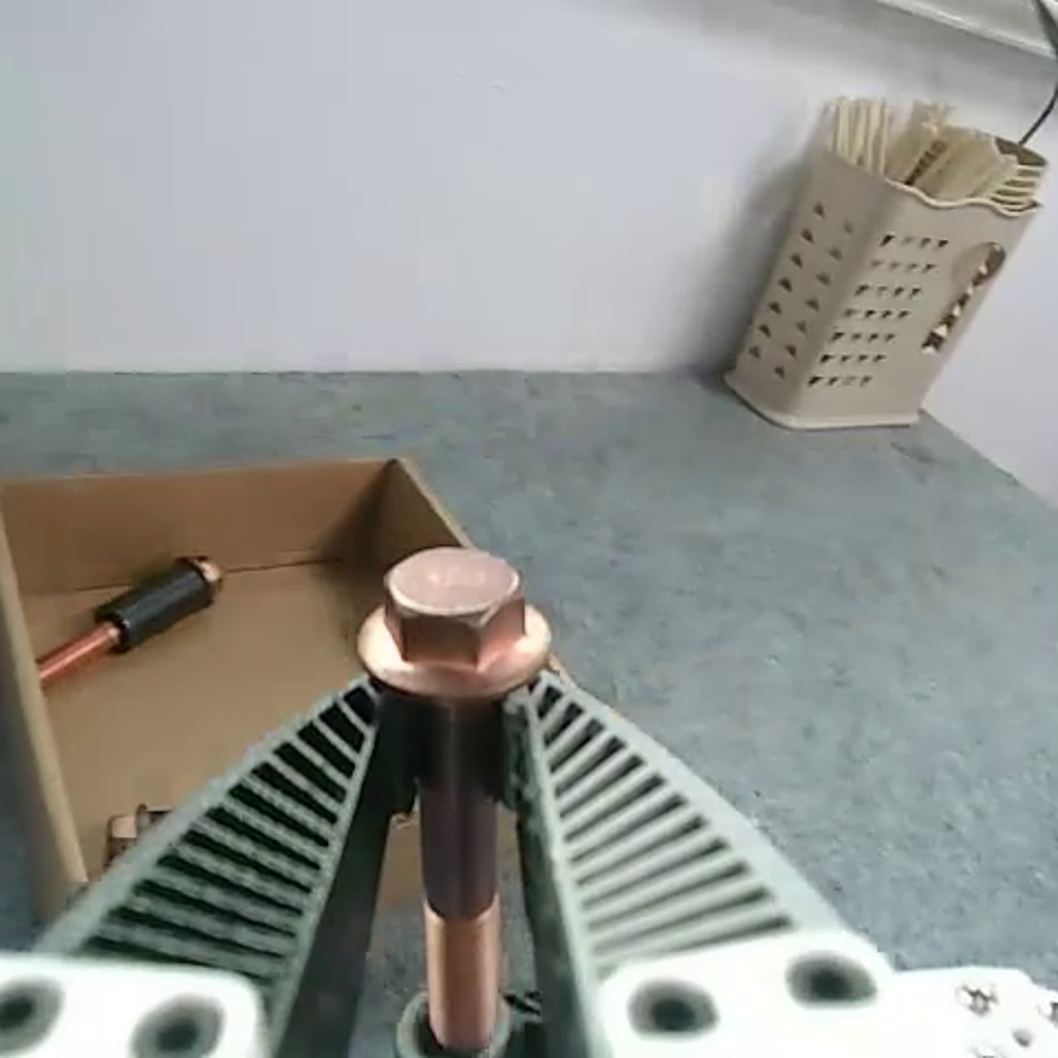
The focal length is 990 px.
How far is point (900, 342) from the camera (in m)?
0.661
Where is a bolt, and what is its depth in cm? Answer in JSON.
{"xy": [457, 640], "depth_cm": 10.6}
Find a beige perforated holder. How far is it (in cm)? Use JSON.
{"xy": [898, 265], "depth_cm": 61.0}
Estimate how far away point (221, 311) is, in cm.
48.4
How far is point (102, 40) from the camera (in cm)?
39.3
